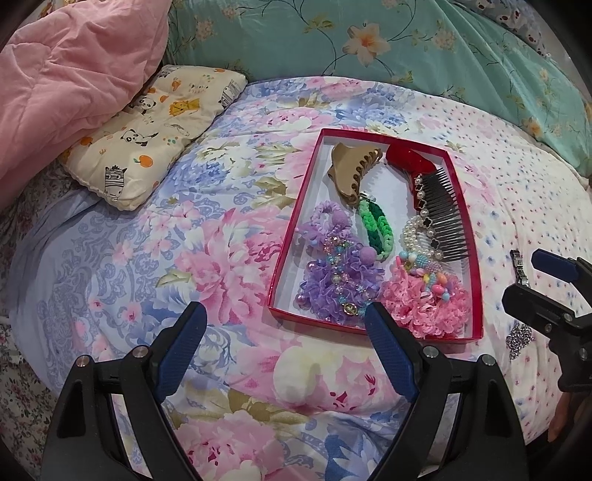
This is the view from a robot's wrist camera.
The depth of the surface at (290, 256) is 9.1 inches.
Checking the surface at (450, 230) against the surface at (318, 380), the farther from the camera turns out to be the surface at (450, 230).
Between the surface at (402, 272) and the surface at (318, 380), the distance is 4.8 inches.
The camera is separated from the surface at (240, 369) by 7.2 inches.
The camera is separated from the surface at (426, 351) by 2.7 inches.
